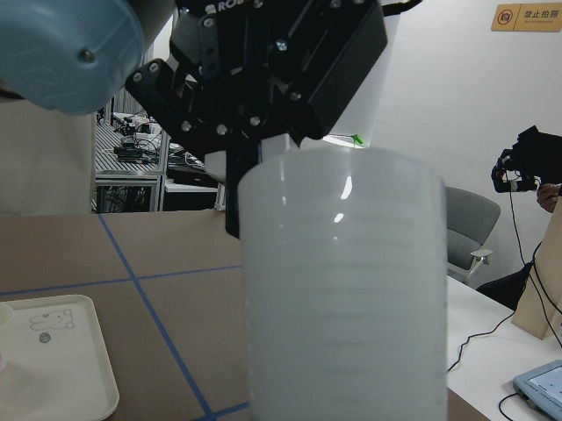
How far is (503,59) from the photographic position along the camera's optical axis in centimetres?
245.3

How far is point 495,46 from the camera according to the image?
249.0cm

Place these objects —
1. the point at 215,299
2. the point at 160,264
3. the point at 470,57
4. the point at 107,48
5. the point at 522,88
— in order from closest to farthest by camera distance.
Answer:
the point at 107,48 < the point at 215,299 < the point at 160,264 < the point at 522,88 < the point at 470,57

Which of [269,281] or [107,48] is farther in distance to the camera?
[107,48]

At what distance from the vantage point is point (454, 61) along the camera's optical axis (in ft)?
8.935

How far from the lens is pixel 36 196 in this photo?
63.32 inches

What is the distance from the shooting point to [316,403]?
0.107m

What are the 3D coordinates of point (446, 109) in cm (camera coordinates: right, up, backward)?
(112.6, 68.6, -278.1)

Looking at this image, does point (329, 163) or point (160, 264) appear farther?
point (160, 264)

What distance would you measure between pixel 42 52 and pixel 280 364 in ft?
0.616

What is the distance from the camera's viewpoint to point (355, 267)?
0.355 ft

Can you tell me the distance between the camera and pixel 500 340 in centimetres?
109.7

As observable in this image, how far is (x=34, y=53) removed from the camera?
0.199 m

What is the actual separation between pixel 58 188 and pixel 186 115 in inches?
65.90

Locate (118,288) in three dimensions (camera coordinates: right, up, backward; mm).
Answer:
(-332, -160, -823)

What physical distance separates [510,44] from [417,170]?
9.273 ft

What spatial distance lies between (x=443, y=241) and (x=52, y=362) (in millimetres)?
649

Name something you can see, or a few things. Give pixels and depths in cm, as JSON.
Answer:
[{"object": "cup", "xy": [342, 281], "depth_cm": 10.8}]
